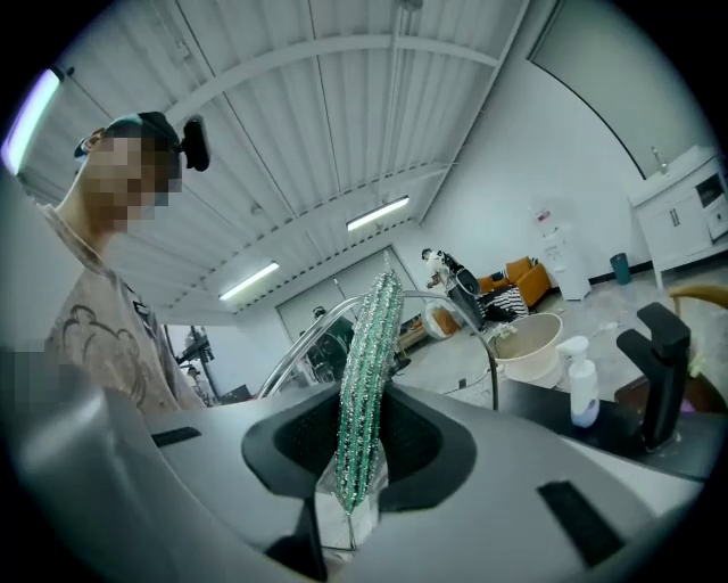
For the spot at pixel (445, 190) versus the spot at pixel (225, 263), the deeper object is the spot at pixel (445, 190).
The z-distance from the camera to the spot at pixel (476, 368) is 1.77 m.
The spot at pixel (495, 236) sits 2.54 m from the camera.
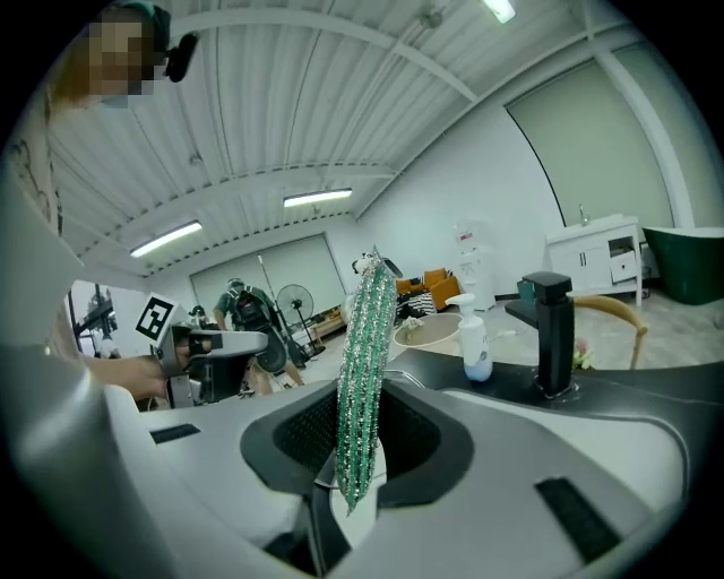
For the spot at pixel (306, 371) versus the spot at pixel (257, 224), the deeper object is the spot at pixel (257, 224).
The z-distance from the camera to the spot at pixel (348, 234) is 4.57 m.
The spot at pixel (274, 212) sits 2.99 m from the camera.
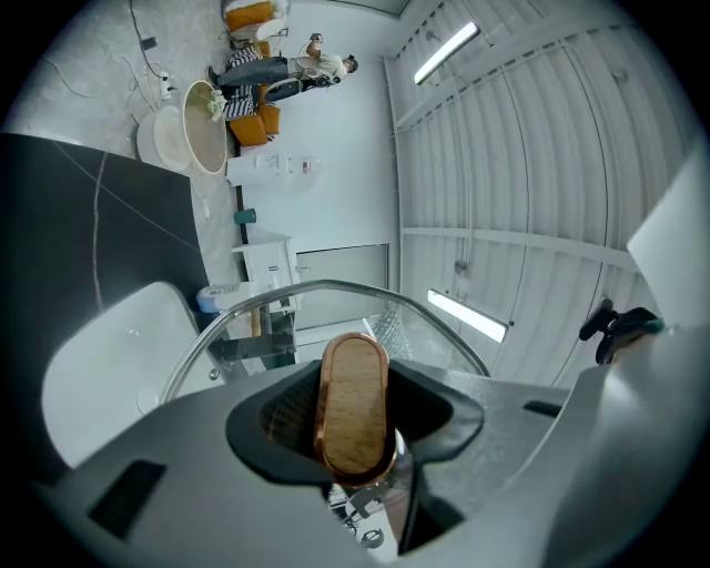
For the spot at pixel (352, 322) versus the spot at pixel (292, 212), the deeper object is the spot at pixel (352, 322).
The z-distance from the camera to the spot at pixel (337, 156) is 2.43 m.
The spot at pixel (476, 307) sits 1.83 m from the camera.
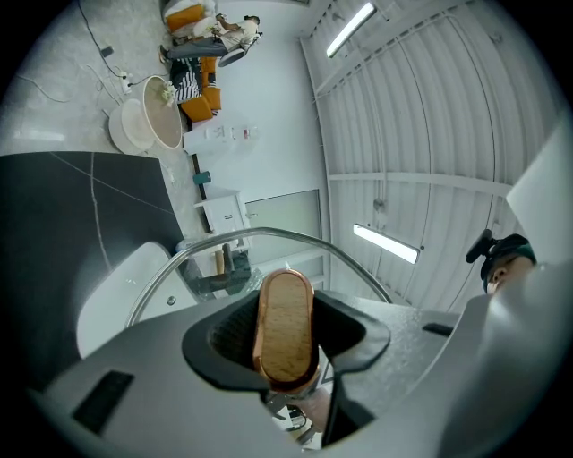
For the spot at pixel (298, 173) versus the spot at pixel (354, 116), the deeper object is the spot at pixel (298, 173).
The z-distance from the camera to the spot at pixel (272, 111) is 2.30 m.
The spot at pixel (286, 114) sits 2.40 m from the camera.
